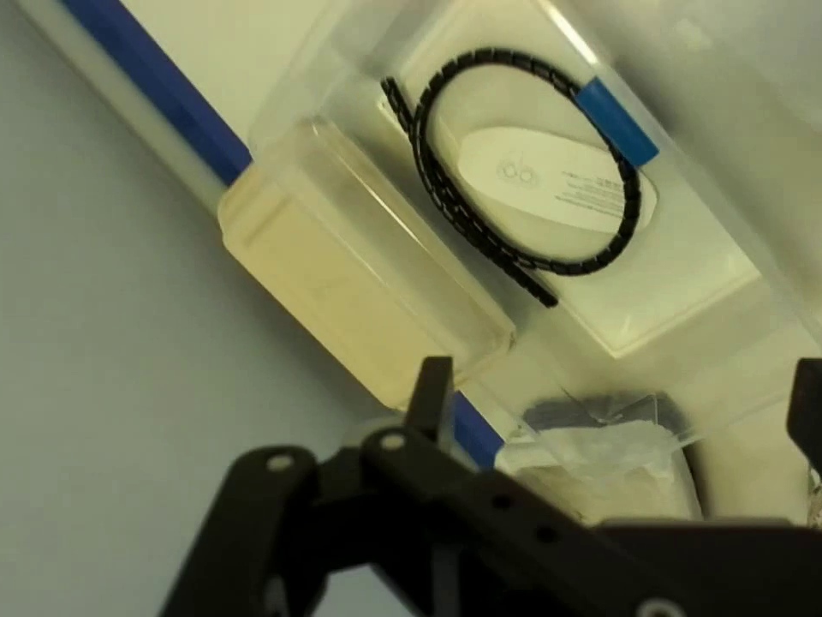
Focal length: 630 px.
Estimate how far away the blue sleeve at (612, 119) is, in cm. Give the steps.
True size ~ 6.3 cm
Endpoints: (584, 86), (648, 160)
Size in the image = sqrt((648 - 584)**2 + (160 - 86)**2) = 98 px
Distance = focal length * true size / size in the image = 630 * 6.3 / 98 = 40.5 cm
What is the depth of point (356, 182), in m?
0.461
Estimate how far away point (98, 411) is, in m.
0.463
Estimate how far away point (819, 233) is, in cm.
42.2
